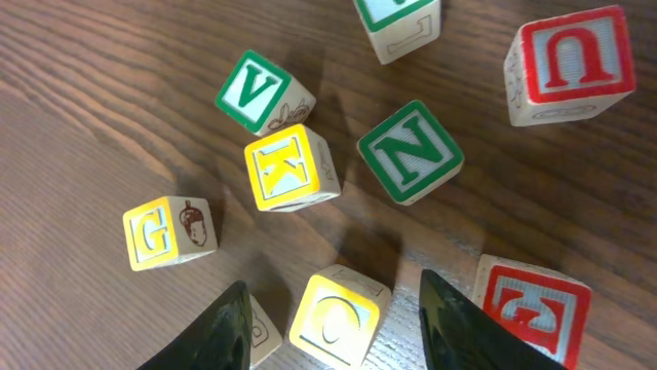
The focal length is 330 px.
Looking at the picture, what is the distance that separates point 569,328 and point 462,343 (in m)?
0.06

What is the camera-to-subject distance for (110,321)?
0.20 meters

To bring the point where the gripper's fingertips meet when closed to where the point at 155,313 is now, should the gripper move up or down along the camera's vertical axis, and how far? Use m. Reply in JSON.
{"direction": "down", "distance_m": 0.040}

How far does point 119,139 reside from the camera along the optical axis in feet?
0.70

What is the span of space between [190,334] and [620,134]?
0.530 ft

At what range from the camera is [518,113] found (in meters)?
0.13

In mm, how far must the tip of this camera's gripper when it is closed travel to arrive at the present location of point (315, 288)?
36

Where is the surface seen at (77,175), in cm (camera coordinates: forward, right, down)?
(22.4, -16.8, -0.5)

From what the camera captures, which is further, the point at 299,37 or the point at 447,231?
the point at 299,37

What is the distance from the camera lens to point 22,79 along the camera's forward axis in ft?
0.83

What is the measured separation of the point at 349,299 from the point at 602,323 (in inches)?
3.74

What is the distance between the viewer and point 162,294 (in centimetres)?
19.1

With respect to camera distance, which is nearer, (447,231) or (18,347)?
(447,231)

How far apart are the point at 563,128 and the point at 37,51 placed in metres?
0.35

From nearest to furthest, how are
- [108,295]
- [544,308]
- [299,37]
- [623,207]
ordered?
[544,308] → [623,207] → [299,37] → [108,295]

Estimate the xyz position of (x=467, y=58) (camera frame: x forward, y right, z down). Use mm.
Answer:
(149, 64, -56)

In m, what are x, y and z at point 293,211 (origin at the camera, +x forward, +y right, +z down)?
(0.169, -0.016, 0.014)

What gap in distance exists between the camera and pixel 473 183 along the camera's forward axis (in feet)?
0.47

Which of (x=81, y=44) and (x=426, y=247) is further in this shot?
(x=81, y=44)

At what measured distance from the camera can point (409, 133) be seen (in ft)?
0.41

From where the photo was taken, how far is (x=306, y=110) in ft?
0.55

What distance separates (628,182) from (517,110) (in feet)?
0.16

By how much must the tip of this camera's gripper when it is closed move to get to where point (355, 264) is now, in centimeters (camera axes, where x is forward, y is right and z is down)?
(6.1, 1.5, 0.3)

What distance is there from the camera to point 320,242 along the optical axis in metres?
0.16

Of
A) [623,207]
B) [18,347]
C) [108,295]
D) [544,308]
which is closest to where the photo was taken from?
[544,308]

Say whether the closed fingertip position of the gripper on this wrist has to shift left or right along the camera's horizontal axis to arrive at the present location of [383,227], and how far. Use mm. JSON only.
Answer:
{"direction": "right", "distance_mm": 27}

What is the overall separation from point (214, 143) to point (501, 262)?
15.3 cm
